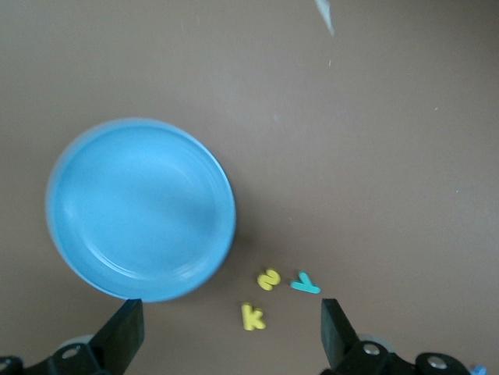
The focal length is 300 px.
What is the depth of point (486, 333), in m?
0.39
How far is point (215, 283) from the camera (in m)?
0.36
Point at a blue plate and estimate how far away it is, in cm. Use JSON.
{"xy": [141, 207], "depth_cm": 34.2}
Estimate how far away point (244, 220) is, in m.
0.35
